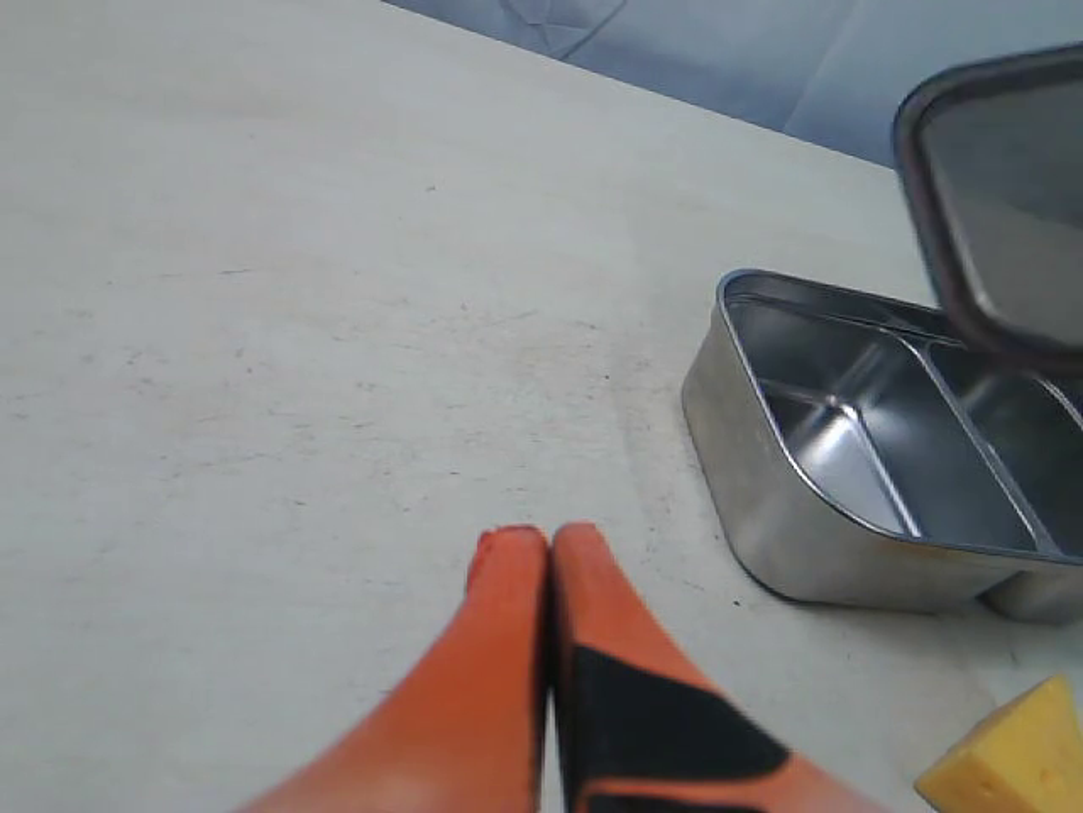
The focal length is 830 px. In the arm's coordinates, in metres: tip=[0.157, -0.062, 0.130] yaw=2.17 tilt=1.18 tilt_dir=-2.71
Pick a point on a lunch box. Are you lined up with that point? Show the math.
Lunch box: at (796, 525)
Going straight down, the gripper lands: below the image
Error right in the image: about 0.135 m
Error up in the image: about 0.107 m
Image right, in the arm's axes = (cos(yaw), sin(yaw)) = (cos(2.17), sin(2.17)) = (-0.564, 0.826)
Image up, in the arm's axes = (-sin(yaw), cos(yaw)) = (-0.826, -0.564)
Move = error right * image right + error up * image up = 0.135 * (-0.564, 0.826) + 0.107 * (-0.826, -0.564) = (-0.165, 0.051) m
Goal = tip + move = (0.157, -0.062) + (-0.165, 0.051) = (-0.008, -0.011) m
Length of the move = sqrt((-0.165)^2 + 0.051^2) = 0.173 m
Lined up (within 0.02 m)? 0.173 >= 0.02, so no
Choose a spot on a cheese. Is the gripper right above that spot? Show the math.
Cheese: at (1011, 759)
Going straight down, the gripper lands: below the image
Error right in the image: about 0.207 m
Error up in the image: about 0.043 m
Image right, in the arm's axes = (cos(yaw), sin(yaw)) = (cos(2.17), sin(2.17)) = (-0.564, 0.826)
Image up, in the arm's axes = (-sin(yaw), cos(yaw)) = (-0.826, -0.564)
Move = error right * image right + error up * image up = 0.207 * (-0.564, 0.826) + 0.043 * (-0.826, -0.564) = (-0.152, 0.147) m
Goal = tip + move = (0.157, -0.062) + (-0.152, 0.147) = (0.005, 0.085) m
Length of the move = sqrt((-0.152)^2 + 0.147^2) = 0.211 m
Lined up (within 0.02 m)? 0.211 >= 0.02, so no
